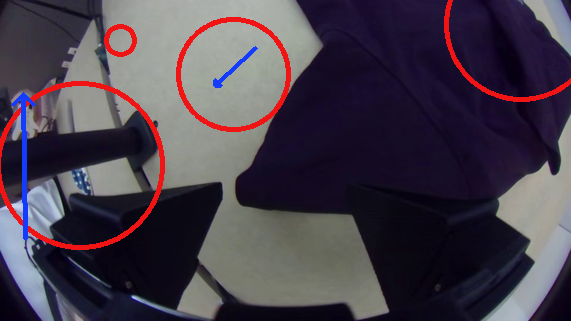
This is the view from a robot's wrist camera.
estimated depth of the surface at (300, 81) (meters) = 0.13
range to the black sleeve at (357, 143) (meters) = 0.13
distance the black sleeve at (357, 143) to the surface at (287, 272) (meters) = 0.13
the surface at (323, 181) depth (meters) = 0.14
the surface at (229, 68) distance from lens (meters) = 0.14
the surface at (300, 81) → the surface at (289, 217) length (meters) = 0.10
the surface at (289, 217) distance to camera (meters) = 0.15
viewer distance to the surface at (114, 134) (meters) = 0.13
